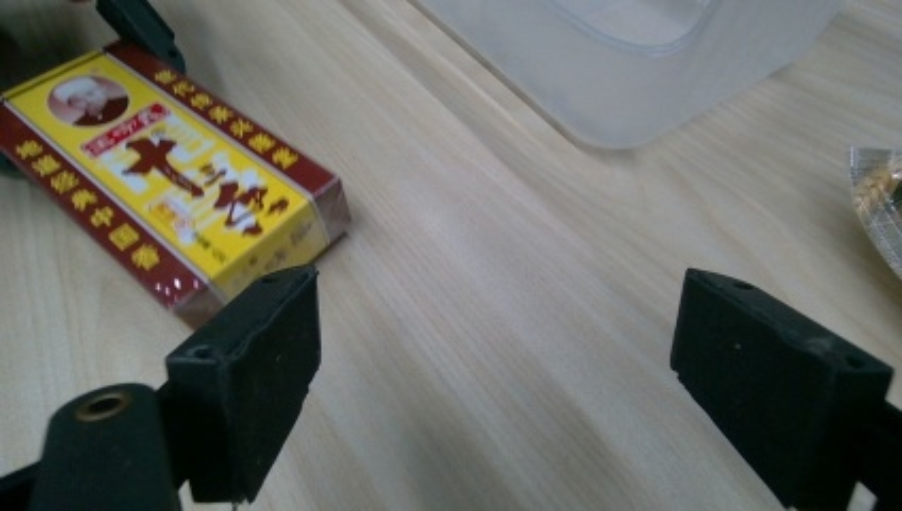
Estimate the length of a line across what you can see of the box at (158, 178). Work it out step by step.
Real span ≈ 6.2 cm
Endpoints: (98, 242), (228, 104)
Span in pixels = sqrt((228 - 98)^2 + (242 - 104)^2) = 190 px
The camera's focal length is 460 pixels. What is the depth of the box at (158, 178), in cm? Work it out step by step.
Distance = focal length * real span / span in pixels = 460 * 6.2 / 190 = 15.0 cm
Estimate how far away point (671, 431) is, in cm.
12.7
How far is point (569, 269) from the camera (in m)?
0.15
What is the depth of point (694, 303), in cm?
8.8
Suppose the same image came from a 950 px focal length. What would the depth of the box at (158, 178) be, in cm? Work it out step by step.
Distance = focal length * real span / span in pixels = 950 * 6.2 / 190 = 31.0 cm
